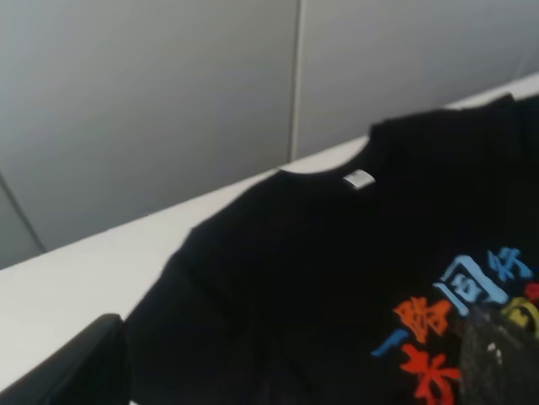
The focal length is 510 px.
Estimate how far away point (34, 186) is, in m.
0.610
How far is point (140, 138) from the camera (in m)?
0.628
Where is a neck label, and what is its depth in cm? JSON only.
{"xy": [360, 178], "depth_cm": 56.9}
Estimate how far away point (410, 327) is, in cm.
47.5
